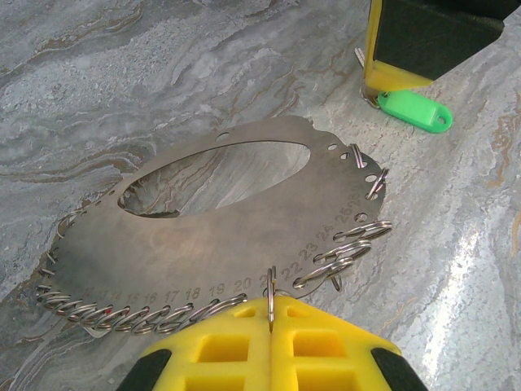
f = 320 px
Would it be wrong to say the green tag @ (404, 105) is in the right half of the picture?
No

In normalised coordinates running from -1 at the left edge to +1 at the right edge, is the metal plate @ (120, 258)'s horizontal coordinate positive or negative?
Negative

